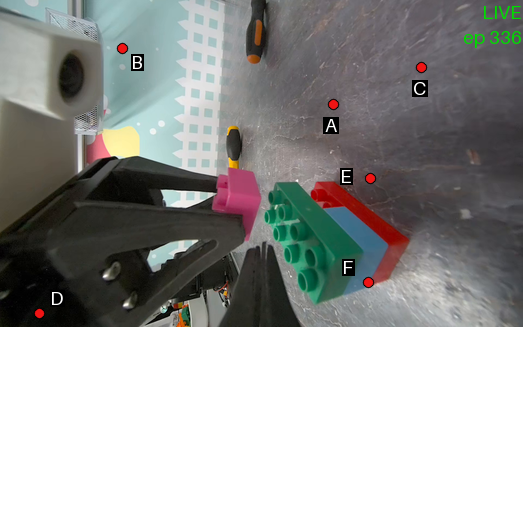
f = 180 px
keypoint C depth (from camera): 4 inches
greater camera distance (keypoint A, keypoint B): keypoint B
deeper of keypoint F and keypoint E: keypoint E
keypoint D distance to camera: 3 inches
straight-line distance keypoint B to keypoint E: 30 inches
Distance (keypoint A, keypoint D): 8 inches
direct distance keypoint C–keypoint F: 5 inches
